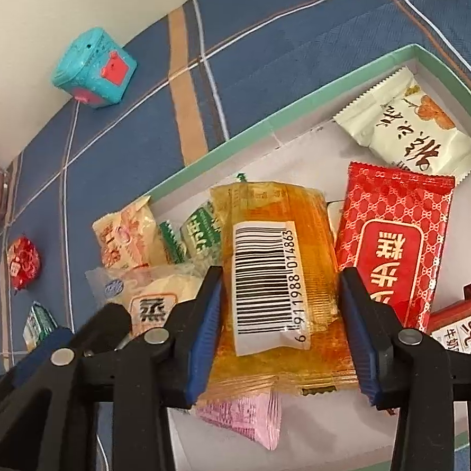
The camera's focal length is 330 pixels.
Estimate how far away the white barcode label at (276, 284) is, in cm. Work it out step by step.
Actual span ≈ 2.4 cm
Edge pixels: (230, 290), (304, 282)
Apparent span = √((304 - 230)² + (290 - 282)²) = 74 px
Depth = focal length · actual span / apparent span = 330 · 2.4 / 74 = 10.7 cm
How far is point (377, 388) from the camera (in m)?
0.063
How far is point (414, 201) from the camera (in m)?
0.158
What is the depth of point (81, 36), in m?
0.326
